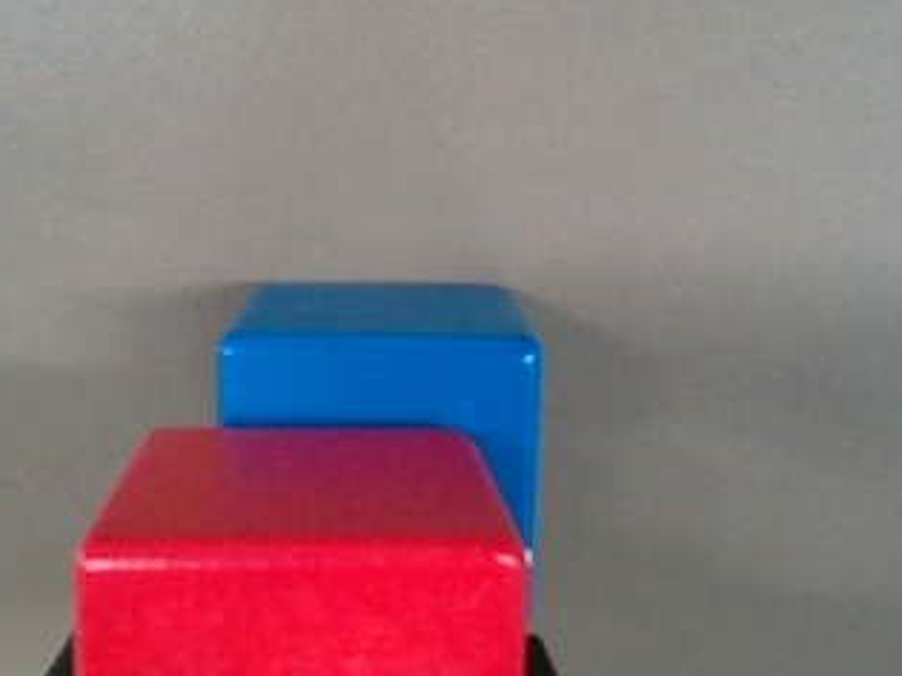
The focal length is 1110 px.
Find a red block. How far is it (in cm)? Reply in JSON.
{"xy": [302, 671], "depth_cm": 12.5}
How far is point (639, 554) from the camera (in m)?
0.223
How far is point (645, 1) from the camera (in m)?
0.204
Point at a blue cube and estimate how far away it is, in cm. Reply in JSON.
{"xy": [388, 379], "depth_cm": 16.9}
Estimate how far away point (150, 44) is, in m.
0.204
